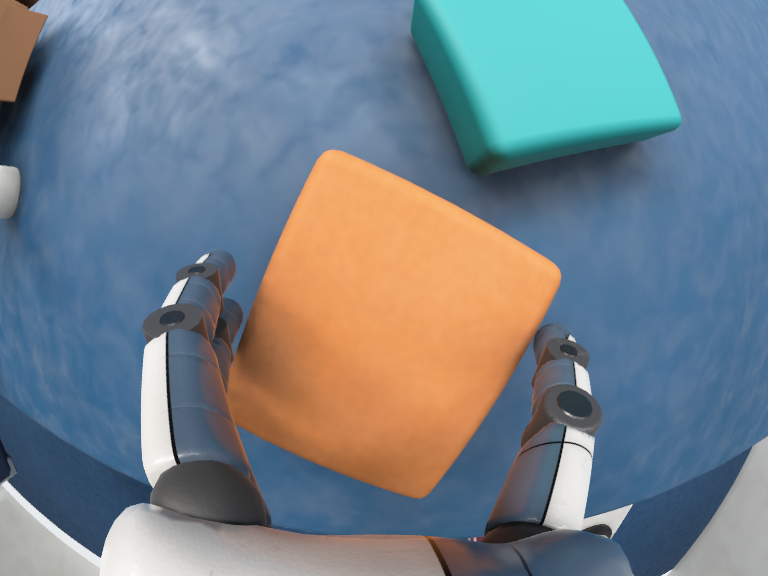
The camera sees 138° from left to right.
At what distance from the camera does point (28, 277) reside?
0.703 feet

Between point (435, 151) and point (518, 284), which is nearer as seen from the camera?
point (518, 284)

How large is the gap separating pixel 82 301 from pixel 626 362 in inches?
20.60

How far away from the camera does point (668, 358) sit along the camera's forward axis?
226mm

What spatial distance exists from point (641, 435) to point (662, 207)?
235mm

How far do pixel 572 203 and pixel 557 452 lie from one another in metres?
0.202

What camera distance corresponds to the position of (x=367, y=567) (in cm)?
2.4

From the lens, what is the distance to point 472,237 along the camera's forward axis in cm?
12.2

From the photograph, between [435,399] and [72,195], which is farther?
[72,195]

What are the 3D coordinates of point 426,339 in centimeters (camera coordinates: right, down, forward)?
(1.7, 2.1, 12.8)

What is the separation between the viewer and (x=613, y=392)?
22.9 cm

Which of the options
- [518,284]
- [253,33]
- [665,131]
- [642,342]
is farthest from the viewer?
[642,342]

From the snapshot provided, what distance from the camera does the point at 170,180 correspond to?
204 mm

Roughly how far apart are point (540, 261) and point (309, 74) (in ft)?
0.660

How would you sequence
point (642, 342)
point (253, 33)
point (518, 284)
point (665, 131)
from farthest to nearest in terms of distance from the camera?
point (642, 342)
point (253, 33)
point (665, 131)
point (518, 284)

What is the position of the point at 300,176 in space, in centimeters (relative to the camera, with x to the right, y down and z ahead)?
(-5.7, -7.6, 20.5)

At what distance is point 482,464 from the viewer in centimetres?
23.8

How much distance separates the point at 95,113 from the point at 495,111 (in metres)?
0.360

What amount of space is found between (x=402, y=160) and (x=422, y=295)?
0.388ft

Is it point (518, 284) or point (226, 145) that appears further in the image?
point (226, 145)

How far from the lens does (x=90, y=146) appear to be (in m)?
0.196

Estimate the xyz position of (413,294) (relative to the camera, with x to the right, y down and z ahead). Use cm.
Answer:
(1.2, 0.3, 12.5)

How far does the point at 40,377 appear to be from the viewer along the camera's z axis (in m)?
0.233
